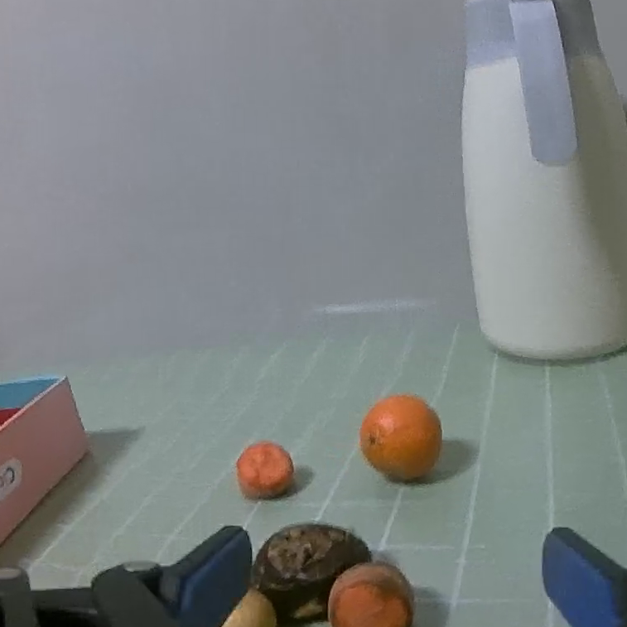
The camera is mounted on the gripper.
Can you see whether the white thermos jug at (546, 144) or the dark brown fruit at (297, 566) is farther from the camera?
white thermos jug

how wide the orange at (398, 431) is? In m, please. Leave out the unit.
0.04

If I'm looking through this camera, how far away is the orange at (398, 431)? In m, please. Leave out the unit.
0.30

